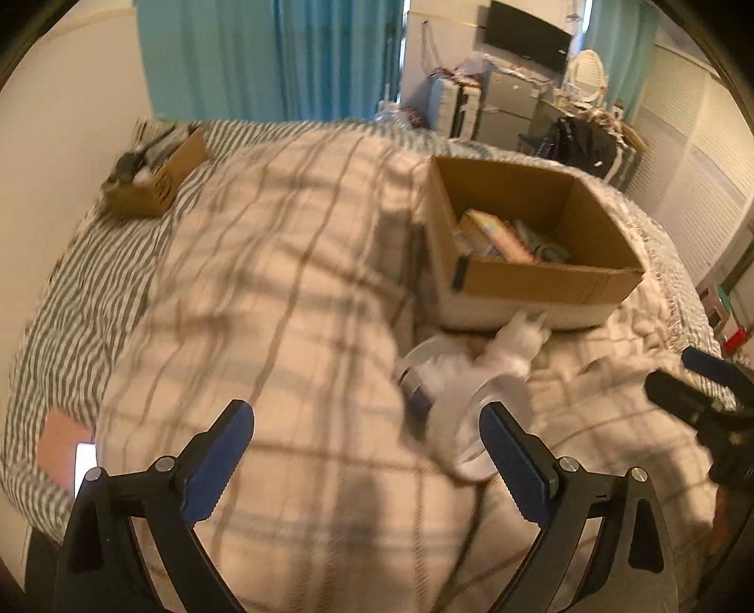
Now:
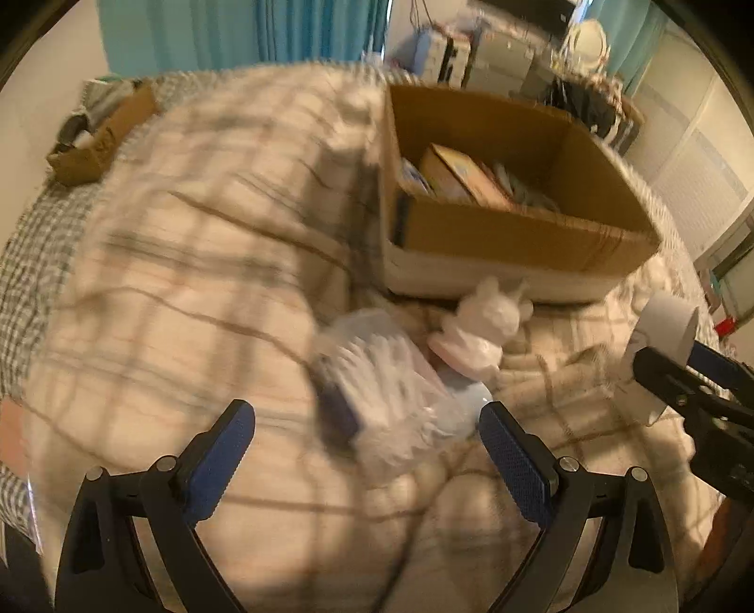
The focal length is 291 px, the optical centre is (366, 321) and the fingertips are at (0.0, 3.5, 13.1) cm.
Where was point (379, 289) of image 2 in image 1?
[435, 325]
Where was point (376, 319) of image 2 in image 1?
[441, 344]
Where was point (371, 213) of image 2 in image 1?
[423, 266]
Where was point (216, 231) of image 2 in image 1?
[312, 275]
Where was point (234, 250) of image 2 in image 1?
[333, 291]
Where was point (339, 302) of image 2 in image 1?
[407, 335]
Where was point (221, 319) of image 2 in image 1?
[332, 343]
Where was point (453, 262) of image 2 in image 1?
[492, 303]
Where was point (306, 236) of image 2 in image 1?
[379, 283]
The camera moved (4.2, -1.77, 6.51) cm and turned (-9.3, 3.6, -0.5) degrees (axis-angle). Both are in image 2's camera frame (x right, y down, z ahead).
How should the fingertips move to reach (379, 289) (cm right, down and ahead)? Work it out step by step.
Same point in image 1: (435, 325)
Lens distortion: small
With the camera's turn undone = (435, 325) rotated by (9.3, -3.6, 0.5) degrees = (417, 278)
Parallax in x = 417 - 379 = 38 px
Pixels from centre = 417 - 366 = 51 px
Depth = (focal length * move right - pixels from centre * move ahead) / parallax = (291 * 4.2 - 51 * 6.51) / 38 = (1222.2 - 332.01) / 38 = 890.19 / 38 = 23.4 cm
Right of the camera = (x - centre x) * depth / focal length = (379 - 366) * 23.4 / 291 = 1.0 cm
Down from the camera = (y - centre y) * depth / focal length = (289 - 321) * 23.4 / 291 = -2.6 cm
Offset = (right, down, depth) - fingertips = (1.0, -2.6, 23.4) - (0.0, 3.5, 13.1) = (1.0, -6.1, 10.3) cm
If I closed now, would that point be between the fingertips? no
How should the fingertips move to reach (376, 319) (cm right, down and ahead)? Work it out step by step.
Same point in image 1: (441, 344)
Lens distortion: small
With the camera's turn undone = (441, 344) rotated by (9.3, -3.6, 0.5) degrees = (422, 297)
Parallax in x = 422 - 376 = 46 px
Pixels from centre = 422 - 366 = 56 px
Depth = (focal length * move right - pixels from centre * move ahead) / parallax = (291 * 4.2 - 56 * 6.51) / 46 = (1222.2 - 364.56) / 46 = 857.64 / 46 = 18.6 cm
Right of the camera = (x - centre x) * depth / focal length = (376 - 366) * 18.6 / 291 = 0.6 cm
Down from the camera = (y - centre y) * depth / focal length = (319 - 321) * 18.6 / 291 = -0.1 cm
Offset = (right, down, depth) - fingertips = (0.6, -0.1, 18.6) - (0.0, 3.5, 13.1) = (0.6, -3.6, 5.5) cm
If I closed now, would that point be between the fingertips? no
